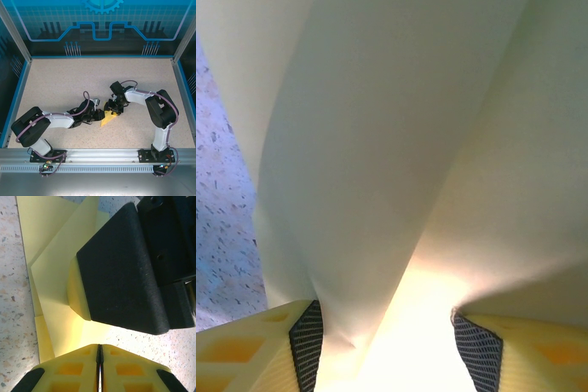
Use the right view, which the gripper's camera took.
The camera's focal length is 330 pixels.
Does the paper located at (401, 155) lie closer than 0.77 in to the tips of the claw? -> no
